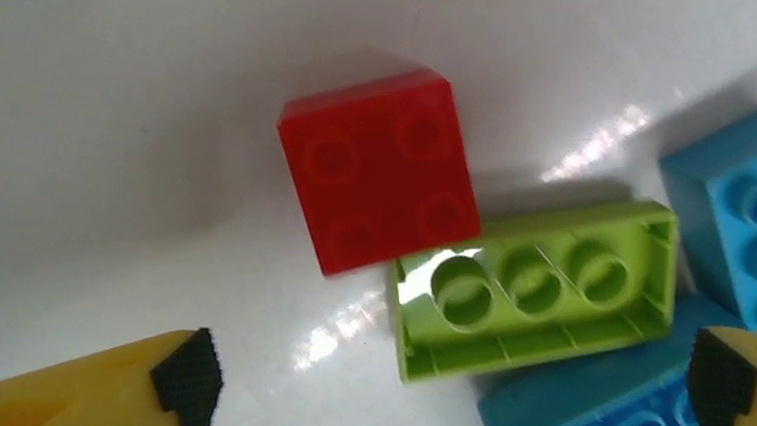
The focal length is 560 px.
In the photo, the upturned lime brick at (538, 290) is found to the right of the gripper.
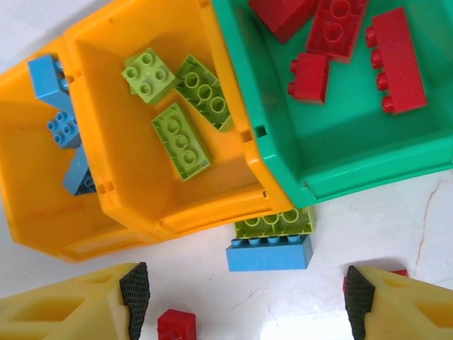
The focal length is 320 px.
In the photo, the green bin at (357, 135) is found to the right of the gripper.
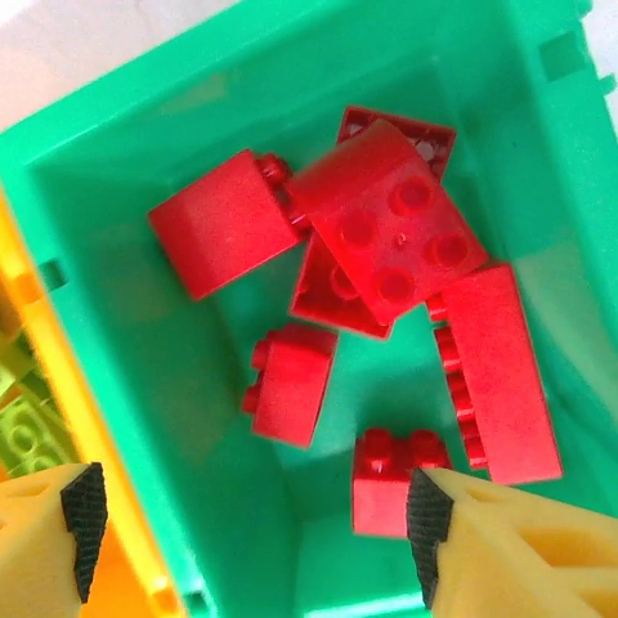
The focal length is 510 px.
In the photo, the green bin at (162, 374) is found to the left of the gripper.
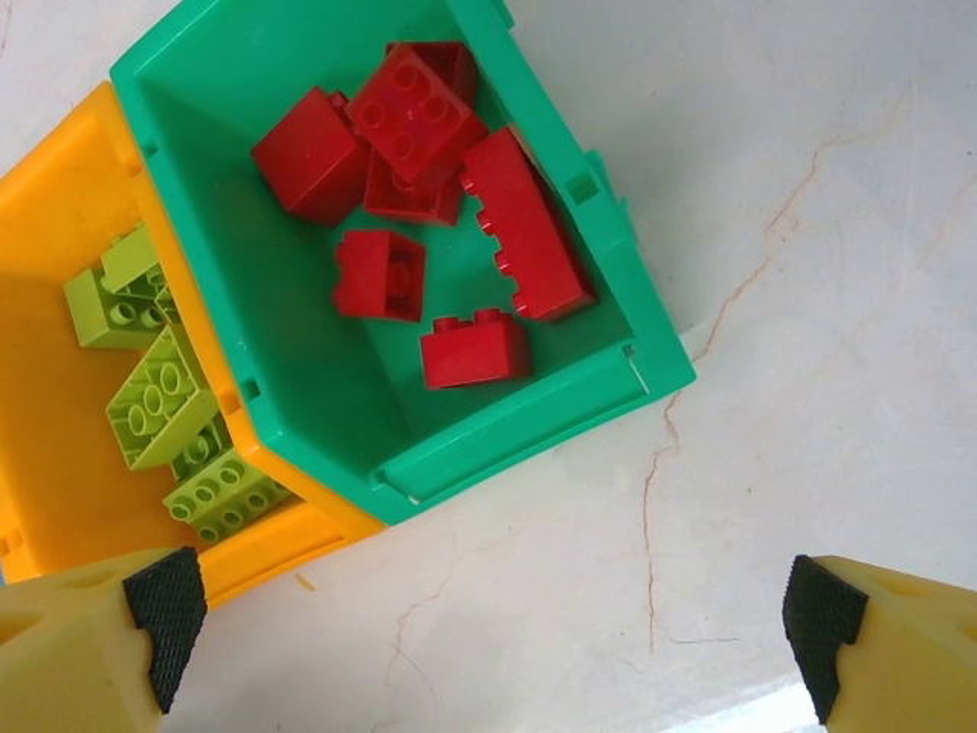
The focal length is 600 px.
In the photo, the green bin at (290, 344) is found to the left of the gripper.
